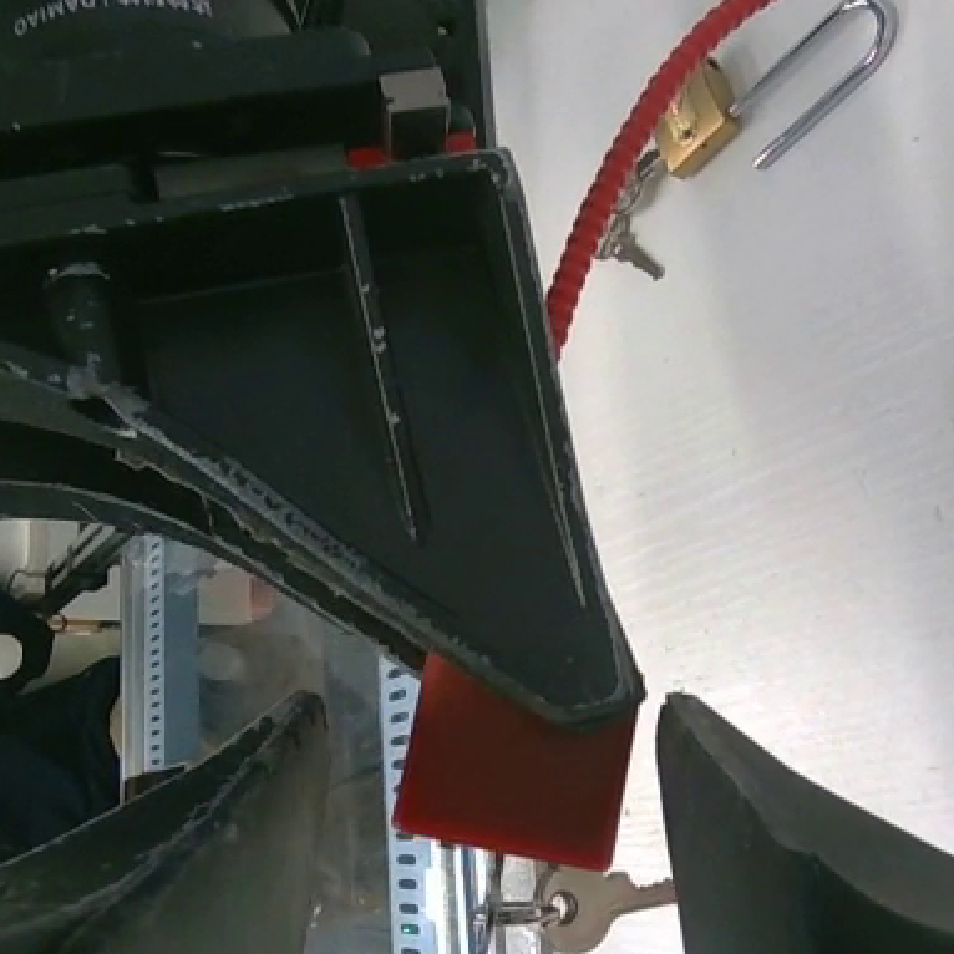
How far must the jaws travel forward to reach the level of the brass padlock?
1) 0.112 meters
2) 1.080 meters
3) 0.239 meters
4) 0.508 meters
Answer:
3
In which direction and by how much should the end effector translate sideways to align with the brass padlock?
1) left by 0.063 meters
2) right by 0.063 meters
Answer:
2
